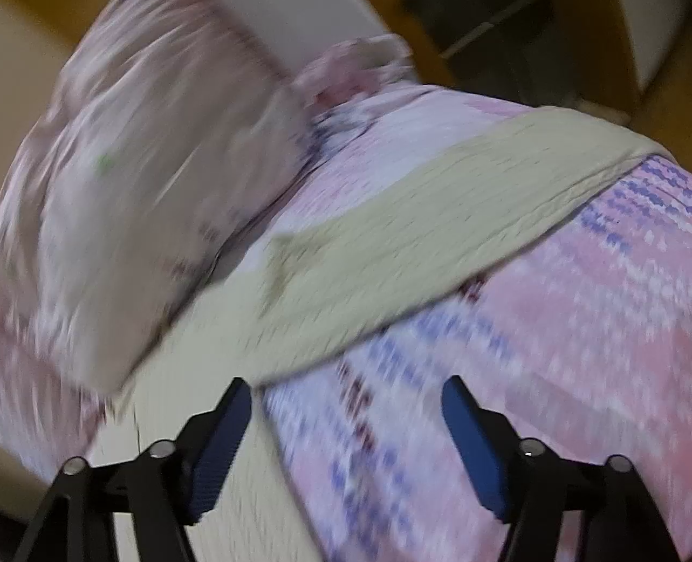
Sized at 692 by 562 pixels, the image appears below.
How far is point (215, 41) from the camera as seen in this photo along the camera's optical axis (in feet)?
0.846

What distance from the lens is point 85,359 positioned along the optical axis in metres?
0.344

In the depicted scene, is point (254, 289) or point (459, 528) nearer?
point (459, 528)

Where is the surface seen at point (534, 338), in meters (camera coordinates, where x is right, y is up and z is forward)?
(0.083, -0.024, 0.126)

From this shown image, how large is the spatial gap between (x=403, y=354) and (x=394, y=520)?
87 millimetres

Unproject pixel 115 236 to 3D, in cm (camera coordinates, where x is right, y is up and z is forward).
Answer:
(-24.1, 5.0, 28.4)

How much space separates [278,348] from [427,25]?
76.6cm

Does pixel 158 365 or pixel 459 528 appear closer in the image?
pixel 459 528

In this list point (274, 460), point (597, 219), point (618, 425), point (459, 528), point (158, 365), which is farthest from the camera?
point (158, 365)

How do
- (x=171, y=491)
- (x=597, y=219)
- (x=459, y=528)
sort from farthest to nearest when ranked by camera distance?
(x=597, y=219) → (x=459, y=528) → (x=171, y=491)

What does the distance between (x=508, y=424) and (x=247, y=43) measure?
409 mm

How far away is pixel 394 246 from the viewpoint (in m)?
0.216

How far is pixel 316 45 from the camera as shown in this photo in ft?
1.322

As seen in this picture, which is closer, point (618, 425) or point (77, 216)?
point (618, 425)

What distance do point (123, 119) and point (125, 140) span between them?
0.91 inches

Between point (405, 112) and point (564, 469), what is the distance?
13.25 inches

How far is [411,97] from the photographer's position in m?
0.317

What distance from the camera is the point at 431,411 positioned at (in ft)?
0.468

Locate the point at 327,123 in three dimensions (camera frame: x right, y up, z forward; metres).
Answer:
(-0.022, 0.189, 0.367)

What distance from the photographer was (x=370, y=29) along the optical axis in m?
0.405

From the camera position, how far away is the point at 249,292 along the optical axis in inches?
12.32

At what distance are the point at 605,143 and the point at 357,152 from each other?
241mm

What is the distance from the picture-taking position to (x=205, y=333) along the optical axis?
0.328m
